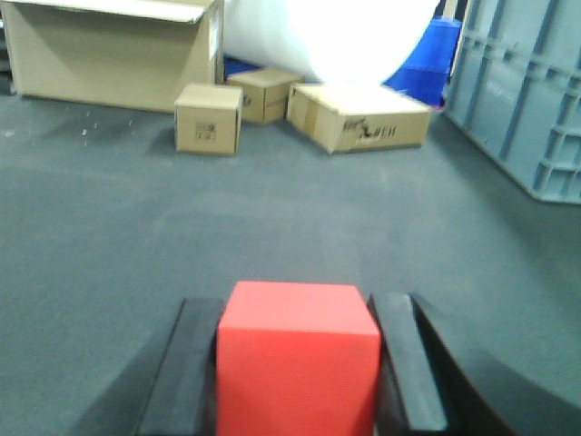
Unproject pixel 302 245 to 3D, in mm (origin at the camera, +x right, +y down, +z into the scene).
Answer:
(16, 60, 621)

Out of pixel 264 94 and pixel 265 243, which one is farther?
pixel 264 94

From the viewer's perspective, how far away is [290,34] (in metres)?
1.081

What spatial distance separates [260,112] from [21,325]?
2.309ft

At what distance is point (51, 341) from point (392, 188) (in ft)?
1.909

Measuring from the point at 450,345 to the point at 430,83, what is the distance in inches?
62.44

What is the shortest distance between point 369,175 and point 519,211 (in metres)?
0.262

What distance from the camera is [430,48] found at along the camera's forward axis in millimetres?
1502

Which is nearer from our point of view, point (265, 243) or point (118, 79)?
point (265, 243)

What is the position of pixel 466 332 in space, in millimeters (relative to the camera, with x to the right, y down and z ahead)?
(190, 142, 490)

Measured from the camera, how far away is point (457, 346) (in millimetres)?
84

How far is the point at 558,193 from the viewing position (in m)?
0.795

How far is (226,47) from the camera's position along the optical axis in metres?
1.233

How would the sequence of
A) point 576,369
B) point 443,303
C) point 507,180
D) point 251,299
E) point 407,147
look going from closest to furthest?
point 251,299 → point 576,369 → point 443,303 → point 507,180 → point 407,147

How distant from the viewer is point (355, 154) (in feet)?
3.082

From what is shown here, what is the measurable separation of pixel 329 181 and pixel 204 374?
0.742 m

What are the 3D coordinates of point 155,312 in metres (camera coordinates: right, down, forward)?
(-0.144, 0.118, 0.480)

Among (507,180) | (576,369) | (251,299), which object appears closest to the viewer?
(251,299)

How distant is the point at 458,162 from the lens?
37.30 inches

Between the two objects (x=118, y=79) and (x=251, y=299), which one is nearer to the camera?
(x=251, y=299)

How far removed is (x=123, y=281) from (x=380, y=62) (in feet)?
3.174

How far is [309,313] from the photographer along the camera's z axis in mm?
97

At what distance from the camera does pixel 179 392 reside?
7.7 centimetres
